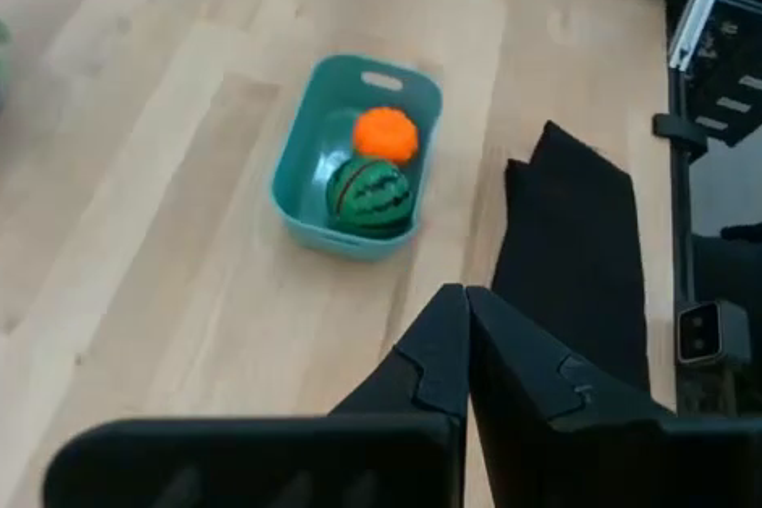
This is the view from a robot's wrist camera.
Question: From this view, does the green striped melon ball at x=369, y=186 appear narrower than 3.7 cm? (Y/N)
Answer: N.

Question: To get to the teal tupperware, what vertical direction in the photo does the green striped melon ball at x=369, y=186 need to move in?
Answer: Up.

